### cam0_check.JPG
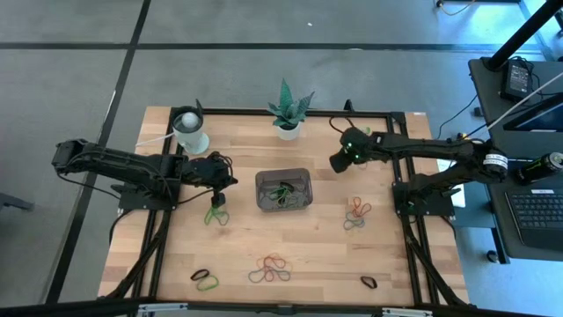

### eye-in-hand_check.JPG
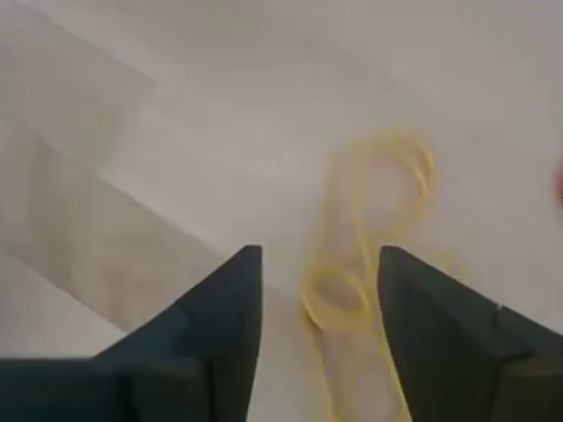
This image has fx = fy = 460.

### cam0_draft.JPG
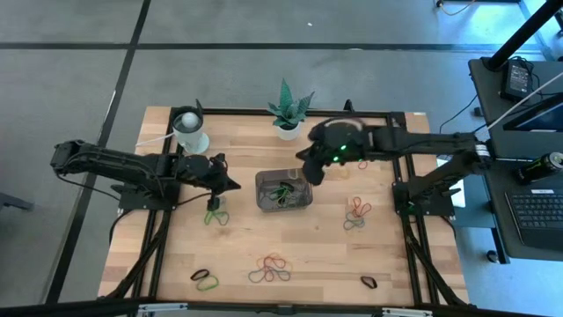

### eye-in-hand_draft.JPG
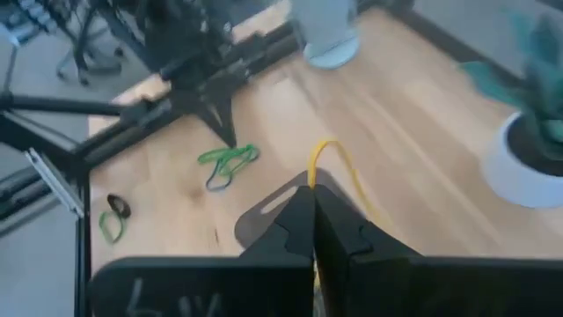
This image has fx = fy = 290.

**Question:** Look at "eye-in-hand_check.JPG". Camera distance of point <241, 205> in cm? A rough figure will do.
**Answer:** It's roughly 18 cm from the lens.

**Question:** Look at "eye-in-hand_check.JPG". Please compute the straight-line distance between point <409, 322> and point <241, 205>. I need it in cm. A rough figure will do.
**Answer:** I get 10 cm.

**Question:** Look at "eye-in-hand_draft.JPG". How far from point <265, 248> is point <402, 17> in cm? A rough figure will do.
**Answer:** I'd say 62 cm.

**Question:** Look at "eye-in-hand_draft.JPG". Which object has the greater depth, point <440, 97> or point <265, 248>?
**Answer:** The more distant is point <440, 97>.

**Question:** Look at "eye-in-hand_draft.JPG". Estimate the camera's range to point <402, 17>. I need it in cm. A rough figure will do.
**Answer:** I'd estimate 55 cm.

